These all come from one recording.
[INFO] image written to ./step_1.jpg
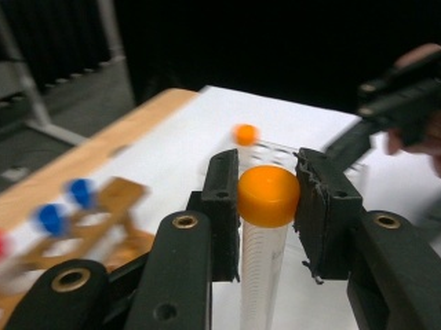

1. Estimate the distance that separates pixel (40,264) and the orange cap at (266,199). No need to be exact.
7 inches.
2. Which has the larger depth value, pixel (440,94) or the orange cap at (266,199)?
Pixel (440,94).
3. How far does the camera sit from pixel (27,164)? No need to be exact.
57 inches.
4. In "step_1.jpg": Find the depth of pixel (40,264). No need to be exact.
8 inches.
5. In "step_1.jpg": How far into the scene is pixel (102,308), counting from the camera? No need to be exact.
2 inches.
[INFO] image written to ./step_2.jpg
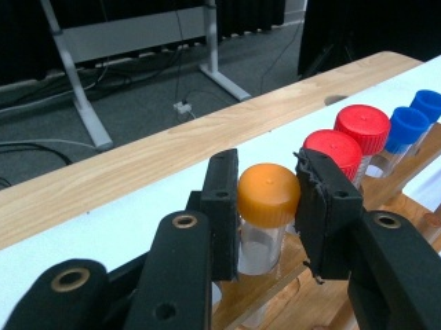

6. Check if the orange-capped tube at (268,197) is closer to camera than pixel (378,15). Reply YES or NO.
YES.
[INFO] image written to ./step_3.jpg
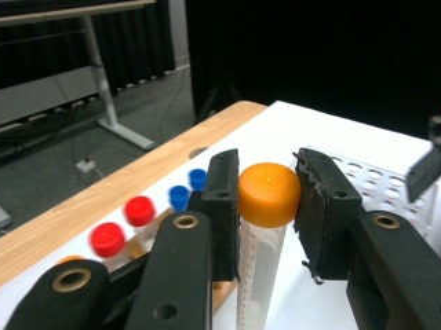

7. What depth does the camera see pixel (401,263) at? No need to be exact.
2 inches.
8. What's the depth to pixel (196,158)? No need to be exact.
20 inches.
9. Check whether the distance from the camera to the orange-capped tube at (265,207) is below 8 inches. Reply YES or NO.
YES.
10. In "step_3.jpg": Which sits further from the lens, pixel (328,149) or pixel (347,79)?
Pixel (347,79).
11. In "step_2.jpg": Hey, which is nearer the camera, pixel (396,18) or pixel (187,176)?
Pixel (187,176).
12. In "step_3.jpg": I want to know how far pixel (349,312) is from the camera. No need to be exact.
11 inches.
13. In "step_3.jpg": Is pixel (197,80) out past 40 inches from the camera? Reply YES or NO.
YES.
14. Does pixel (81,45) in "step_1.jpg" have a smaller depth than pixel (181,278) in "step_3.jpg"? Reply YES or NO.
NO.
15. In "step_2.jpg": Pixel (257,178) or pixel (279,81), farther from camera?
Pixel (279,81).
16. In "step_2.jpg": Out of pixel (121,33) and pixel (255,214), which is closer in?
Pixel (255,214).
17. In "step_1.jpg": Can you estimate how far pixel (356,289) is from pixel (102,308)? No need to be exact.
2 inches.
